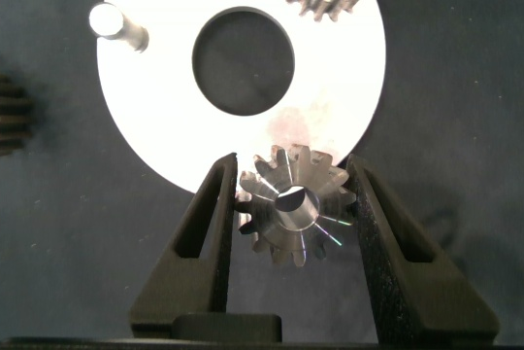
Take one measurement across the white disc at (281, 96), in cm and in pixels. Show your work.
Real size ≈ 13.2 cm
Edges: (105, 96), (378, 96)
Size in pixels = 378 − 105 = 273 px
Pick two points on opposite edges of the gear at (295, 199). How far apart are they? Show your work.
Real size ≈ 4.0 cm
Edges: (287, 259), (304, 145)
Size in pixels = √((304 − 287)² + (259 − 145)²) = 115 px
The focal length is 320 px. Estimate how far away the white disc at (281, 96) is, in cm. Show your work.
Depth = focal length × real size ÷ size in pixels = 320 × 13.2 ÷ 273 = 15.5 cm
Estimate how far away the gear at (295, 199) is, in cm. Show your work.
Depth = focal length × real size ÷ size in pixels = 320 × 4.0 ÷ 115 = 11.1 cm
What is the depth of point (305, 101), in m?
0.153
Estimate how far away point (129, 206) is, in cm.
16.8
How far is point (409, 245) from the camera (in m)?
0.088
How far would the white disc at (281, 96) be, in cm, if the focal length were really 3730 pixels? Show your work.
Depth = focal length × real size ÷ size in pixels = 3730 × 13.2 ÷ 273 = 180.4 cm
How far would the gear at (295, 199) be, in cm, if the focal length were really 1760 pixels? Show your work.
Depth = focal length × real size ÷ size in pixels = 1760 × 4.0 ÷ 115 = 61.2 cm
